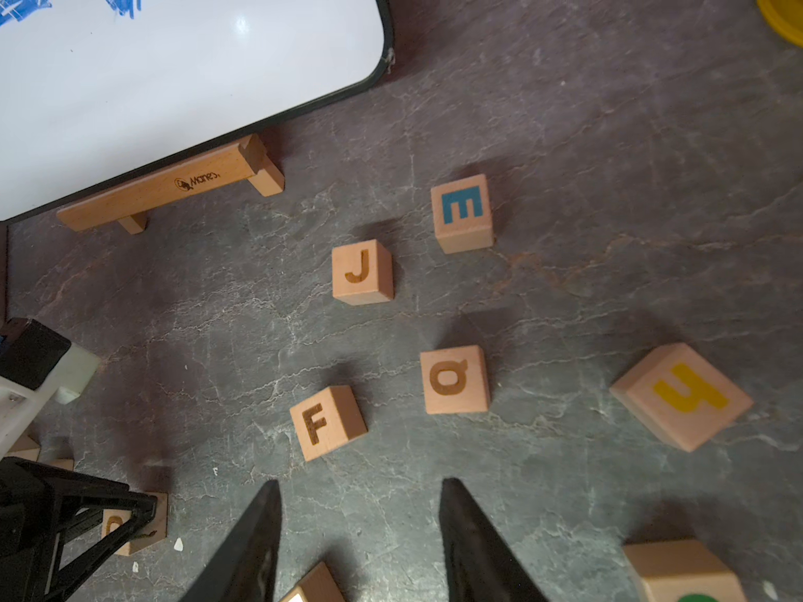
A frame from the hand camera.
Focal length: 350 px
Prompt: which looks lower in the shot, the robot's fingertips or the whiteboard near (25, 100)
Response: In the shot, the robot's fingertips appear lower than the whiteboard near (25, 100).

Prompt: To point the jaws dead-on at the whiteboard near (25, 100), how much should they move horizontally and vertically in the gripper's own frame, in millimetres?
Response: Aligning the claw with the whiteboard near (25, 100) in the gripper's own frame takes 222 mm to the left and 98 mm up.

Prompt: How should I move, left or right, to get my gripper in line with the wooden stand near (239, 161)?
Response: From the hand's current position, the wooden stand near (239, 161) is to the left.

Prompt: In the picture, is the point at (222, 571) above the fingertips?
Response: No.

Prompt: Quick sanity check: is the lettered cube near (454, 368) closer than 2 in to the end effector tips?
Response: no

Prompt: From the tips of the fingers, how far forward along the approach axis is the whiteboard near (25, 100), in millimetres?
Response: The fingertips would come level with the whiteboard near (25, 100) after a forward move of 198 mm.

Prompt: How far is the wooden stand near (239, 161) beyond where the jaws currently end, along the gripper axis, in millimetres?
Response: Measured along the approach axis, the fingertips are short of the wooden stand near (239, 161) by 171 mm.

